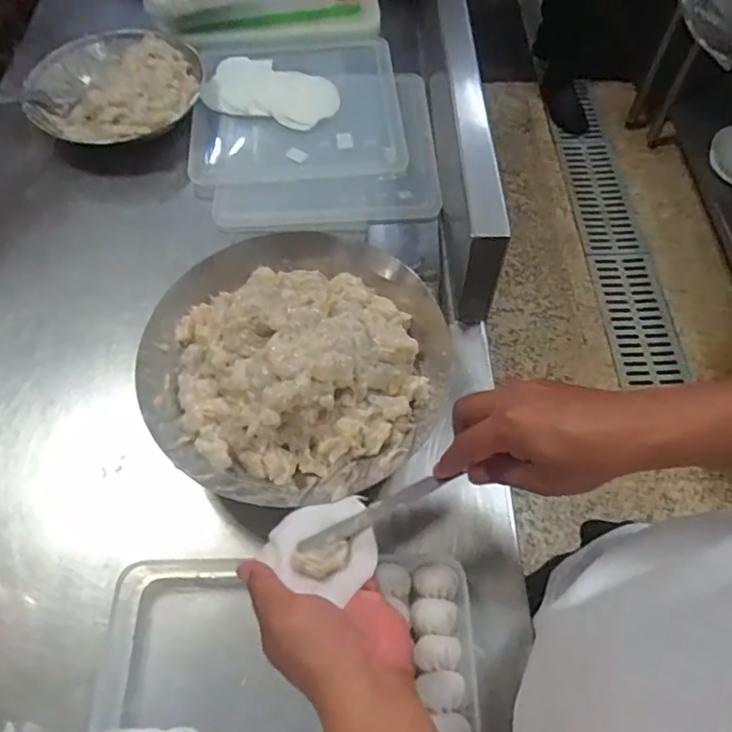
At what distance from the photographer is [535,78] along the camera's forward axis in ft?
7.162

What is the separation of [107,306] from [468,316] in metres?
0.424

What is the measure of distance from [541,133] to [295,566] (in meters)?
1.963

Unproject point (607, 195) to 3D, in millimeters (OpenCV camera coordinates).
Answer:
(811, -573, 1919)

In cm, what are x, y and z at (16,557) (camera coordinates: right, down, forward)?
(-32.5, 17.8, 53.2)

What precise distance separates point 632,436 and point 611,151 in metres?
1.899

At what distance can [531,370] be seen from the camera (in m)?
1.589

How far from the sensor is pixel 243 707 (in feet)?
1.559

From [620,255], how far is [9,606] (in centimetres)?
178.5

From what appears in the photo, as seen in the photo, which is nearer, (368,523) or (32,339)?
(368,523)

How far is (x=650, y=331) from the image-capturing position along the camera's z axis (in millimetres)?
1655

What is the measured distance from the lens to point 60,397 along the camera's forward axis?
2.045 ft

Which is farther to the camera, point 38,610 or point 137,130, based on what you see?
point 137,130

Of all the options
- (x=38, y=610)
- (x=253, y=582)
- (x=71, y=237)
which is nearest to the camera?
(x=253, y=582)

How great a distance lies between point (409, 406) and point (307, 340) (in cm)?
11.7

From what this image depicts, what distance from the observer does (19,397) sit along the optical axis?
619 millimetres

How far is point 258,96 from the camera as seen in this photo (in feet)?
2.732

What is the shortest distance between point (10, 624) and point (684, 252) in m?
1.949

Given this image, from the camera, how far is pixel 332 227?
743mm

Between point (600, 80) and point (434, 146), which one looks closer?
point (434, 146)

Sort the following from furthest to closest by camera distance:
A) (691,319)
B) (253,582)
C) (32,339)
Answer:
(691,319) → (32,339) → (253,582)

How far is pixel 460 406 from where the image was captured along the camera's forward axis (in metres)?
0.447

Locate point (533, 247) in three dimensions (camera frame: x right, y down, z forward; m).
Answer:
(0.522, -0.368, 1.777)
